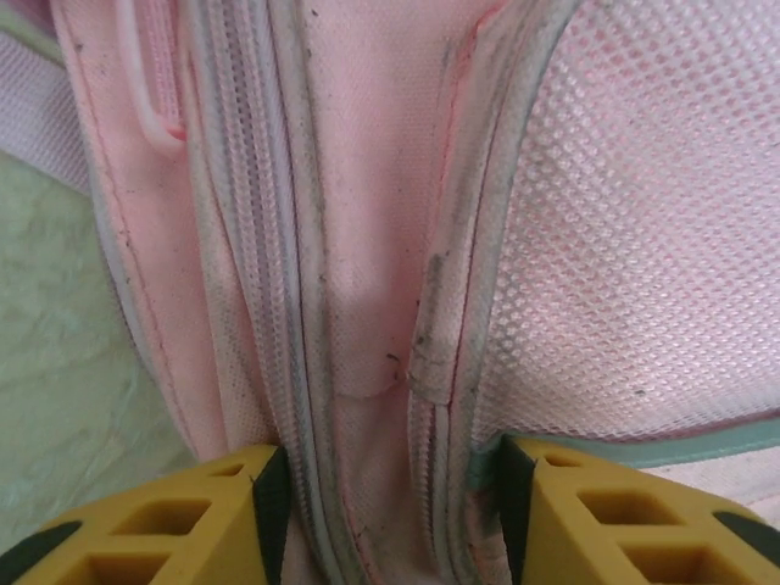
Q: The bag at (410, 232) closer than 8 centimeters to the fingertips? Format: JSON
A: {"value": true}
